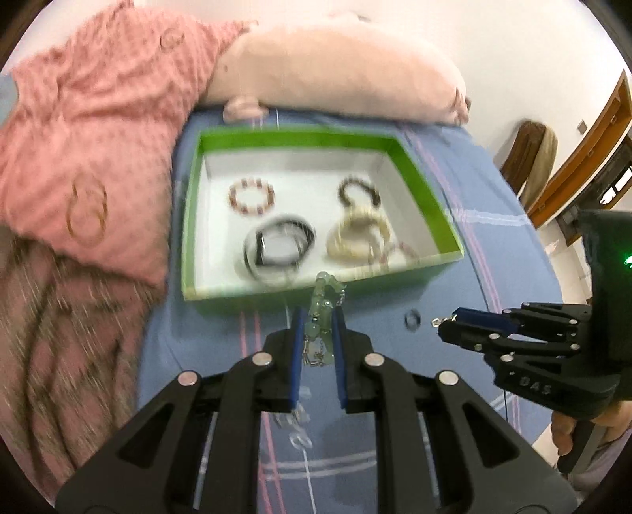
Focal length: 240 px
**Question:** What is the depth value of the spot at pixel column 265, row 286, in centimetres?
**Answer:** 17.7

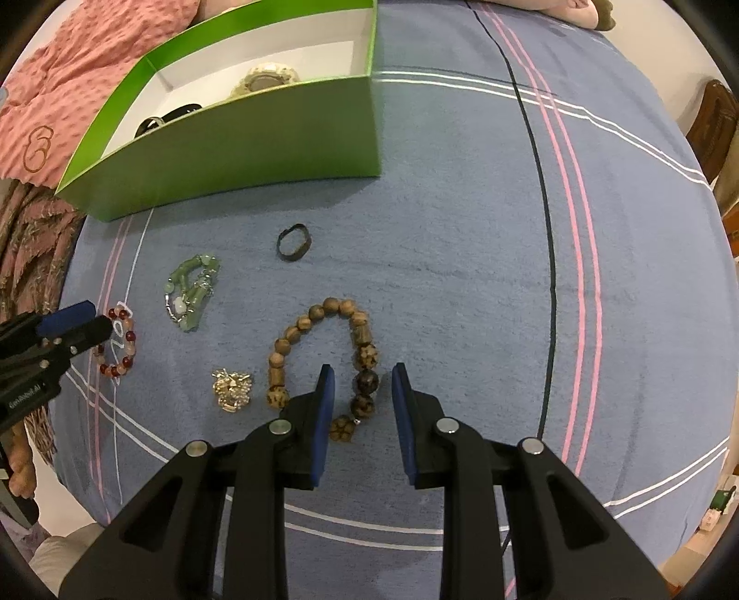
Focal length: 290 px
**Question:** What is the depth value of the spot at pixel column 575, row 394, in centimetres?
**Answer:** 11.9

